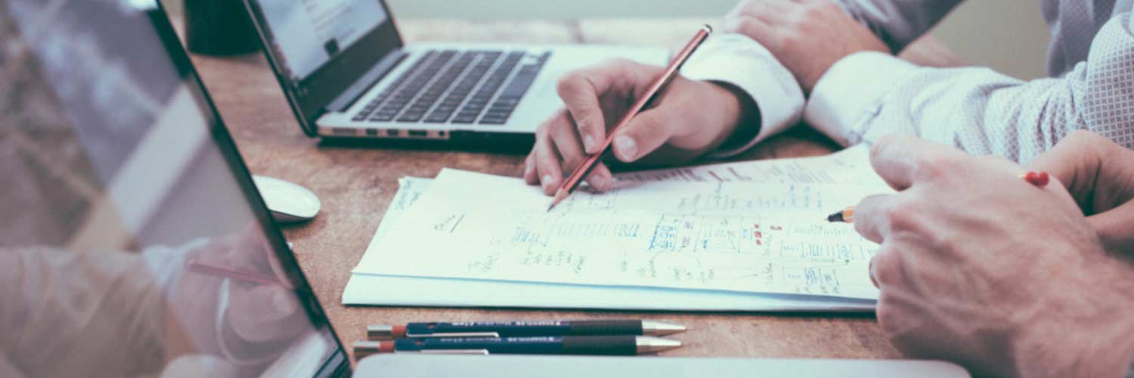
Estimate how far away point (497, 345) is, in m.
0.402
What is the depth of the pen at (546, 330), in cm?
41.7
